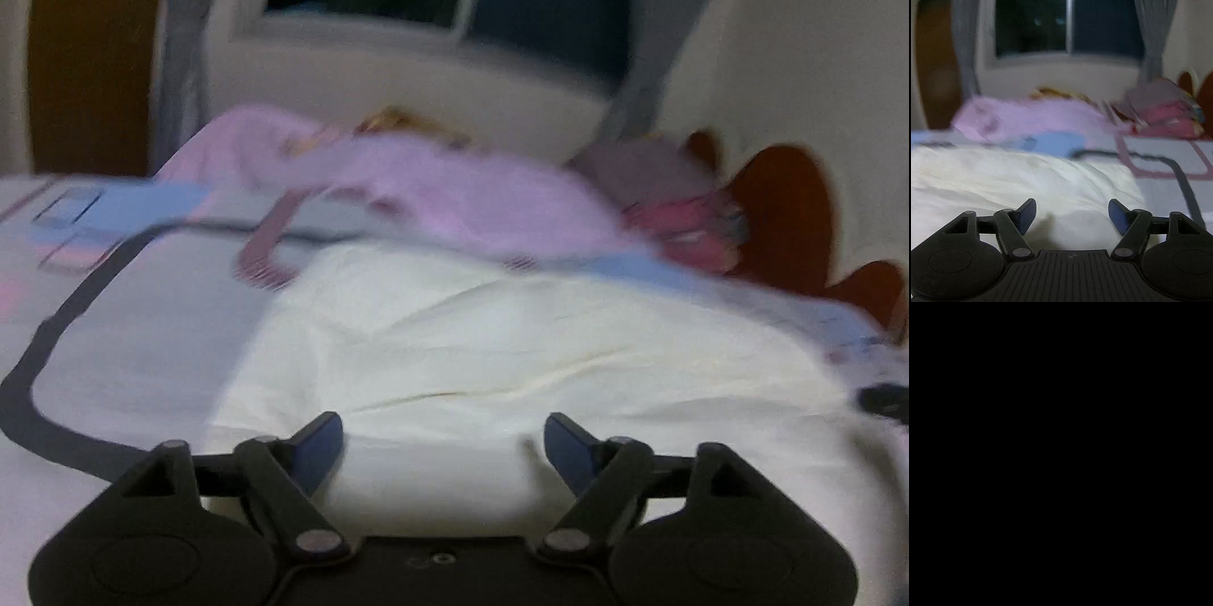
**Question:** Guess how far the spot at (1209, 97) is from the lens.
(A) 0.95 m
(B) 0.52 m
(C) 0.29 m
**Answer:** (A)

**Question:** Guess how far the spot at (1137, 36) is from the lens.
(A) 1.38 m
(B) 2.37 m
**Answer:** (A)

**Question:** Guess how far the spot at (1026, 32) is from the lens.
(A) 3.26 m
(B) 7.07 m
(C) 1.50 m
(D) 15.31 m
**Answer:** (C)

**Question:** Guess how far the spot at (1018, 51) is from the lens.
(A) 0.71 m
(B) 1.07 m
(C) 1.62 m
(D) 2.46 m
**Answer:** (C)

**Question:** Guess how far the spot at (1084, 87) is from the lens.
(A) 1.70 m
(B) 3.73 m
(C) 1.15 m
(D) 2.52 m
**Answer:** (A)

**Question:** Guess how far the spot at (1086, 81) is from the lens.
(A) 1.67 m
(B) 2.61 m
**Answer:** (A)

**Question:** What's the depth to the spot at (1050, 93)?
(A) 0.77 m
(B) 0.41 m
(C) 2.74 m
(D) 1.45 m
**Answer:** (D)

